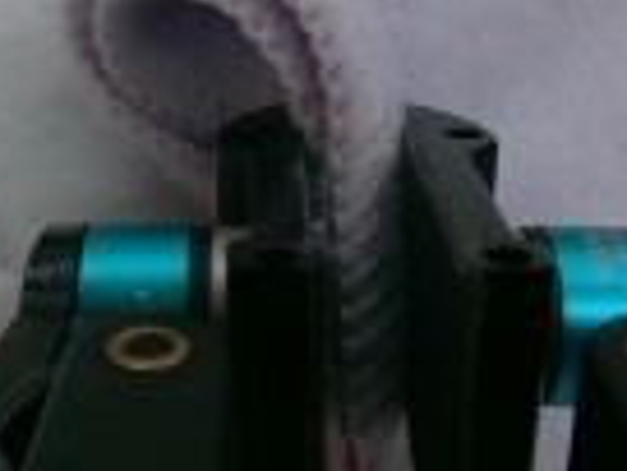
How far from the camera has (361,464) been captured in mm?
88

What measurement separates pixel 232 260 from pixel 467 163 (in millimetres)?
25

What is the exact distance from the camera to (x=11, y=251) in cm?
10.8

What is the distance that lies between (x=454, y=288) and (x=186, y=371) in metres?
0.02

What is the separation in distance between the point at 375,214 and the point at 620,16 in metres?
0.08

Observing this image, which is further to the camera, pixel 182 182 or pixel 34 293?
pixel 182 182

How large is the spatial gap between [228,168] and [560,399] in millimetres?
34

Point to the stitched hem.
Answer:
(357, 283)

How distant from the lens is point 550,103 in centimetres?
13.3

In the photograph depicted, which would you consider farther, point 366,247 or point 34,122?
point 34,122

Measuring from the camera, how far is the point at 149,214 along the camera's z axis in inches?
3.97

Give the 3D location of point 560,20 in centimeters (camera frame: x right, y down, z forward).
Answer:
(3.5, -3.1, 14.3)

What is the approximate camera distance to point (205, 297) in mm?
79

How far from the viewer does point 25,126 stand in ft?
0.37

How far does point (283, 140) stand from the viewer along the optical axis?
9.2cm

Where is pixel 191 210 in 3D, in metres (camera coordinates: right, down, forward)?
(-0.012, -0.003, 0.101)

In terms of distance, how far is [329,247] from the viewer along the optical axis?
8.8cm
